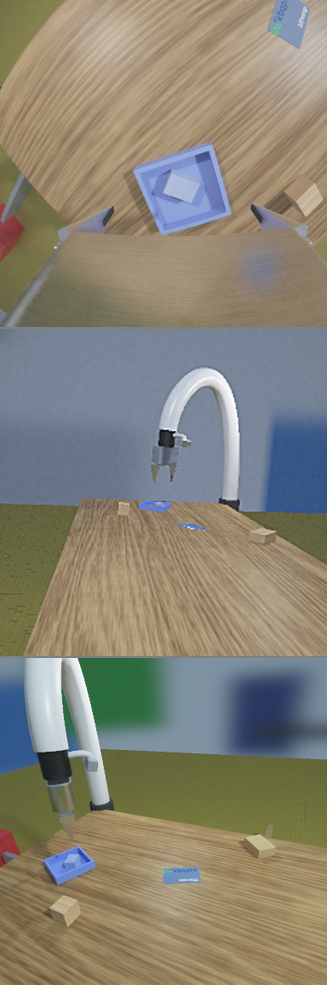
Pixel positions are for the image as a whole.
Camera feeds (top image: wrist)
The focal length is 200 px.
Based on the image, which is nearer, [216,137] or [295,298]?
[295,298]

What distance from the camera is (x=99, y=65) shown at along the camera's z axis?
0.721ft

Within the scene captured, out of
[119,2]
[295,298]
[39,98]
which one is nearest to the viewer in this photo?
[295,298]

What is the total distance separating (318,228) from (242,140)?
0.756 ft

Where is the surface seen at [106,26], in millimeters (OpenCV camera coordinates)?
(-77, -174, 205)

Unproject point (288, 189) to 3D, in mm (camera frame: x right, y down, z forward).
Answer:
(177, 38, 238)

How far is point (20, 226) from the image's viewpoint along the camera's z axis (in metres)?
1.268

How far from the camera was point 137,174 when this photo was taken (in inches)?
9.14

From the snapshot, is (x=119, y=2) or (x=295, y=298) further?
(x=119, y=2)

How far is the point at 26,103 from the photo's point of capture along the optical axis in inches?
9.35

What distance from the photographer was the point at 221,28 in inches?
7.74

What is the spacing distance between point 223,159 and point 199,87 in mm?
94

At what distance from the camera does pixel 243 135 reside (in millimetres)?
231

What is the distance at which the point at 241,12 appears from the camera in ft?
0.614

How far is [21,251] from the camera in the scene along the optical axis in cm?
139.0

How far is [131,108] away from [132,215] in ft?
0.475
